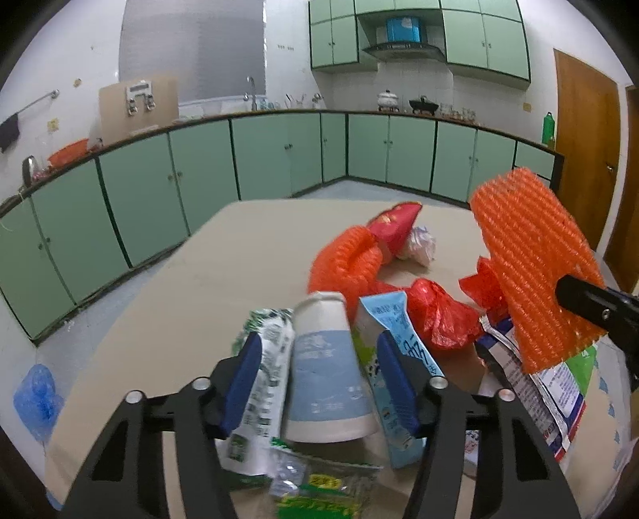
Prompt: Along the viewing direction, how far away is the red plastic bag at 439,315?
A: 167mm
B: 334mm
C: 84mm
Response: A: 167mm

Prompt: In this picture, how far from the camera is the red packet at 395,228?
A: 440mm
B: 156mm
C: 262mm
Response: C: 262mm

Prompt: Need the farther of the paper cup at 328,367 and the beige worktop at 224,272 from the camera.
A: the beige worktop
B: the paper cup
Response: A: the beige worktop

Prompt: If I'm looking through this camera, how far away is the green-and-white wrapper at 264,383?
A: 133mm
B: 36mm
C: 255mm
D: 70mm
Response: A: 133mm

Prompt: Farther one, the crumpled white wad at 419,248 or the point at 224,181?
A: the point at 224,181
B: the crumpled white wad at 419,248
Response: A: the point at 224,181

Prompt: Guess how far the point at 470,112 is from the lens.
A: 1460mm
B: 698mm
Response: A: 1460mm

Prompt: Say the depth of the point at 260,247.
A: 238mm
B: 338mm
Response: B: 338mm

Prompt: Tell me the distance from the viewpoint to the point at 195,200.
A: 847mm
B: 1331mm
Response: B: 1331mm

